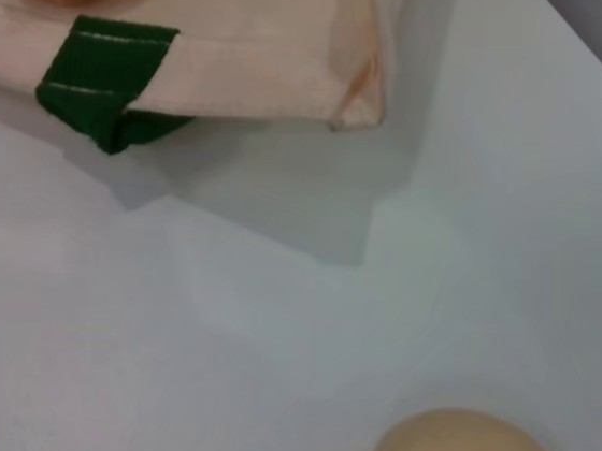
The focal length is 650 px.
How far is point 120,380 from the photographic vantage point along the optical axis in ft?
0.679

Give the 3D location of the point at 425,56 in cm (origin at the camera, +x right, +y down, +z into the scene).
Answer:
(5.1, -7.0, 27.0)

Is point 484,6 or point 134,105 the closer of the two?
point 134,105

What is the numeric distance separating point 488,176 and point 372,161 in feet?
0.153

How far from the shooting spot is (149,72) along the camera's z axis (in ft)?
0.691

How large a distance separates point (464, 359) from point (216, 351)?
0.086 m

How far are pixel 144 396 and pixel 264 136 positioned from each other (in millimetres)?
103

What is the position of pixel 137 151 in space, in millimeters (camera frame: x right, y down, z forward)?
(-59, -26, 237)

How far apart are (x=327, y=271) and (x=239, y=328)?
37 mm

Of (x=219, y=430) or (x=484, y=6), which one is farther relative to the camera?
(x=484, y=6)

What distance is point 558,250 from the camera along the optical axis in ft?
0.808

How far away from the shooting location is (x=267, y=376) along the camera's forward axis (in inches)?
8.47

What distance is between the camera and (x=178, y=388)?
210 millimetres

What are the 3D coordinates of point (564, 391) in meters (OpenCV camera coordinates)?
(0.092, 0.058, 0.226)

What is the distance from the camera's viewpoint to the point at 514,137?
0.859 ft

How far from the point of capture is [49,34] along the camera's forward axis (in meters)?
0.224

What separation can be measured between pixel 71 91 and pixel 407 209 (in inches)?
4.84

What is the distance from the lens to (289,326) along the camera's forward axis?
0.221 m

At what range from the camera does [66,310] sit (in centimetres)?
21.2

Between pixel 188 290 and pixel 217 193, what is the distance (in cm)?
3.7
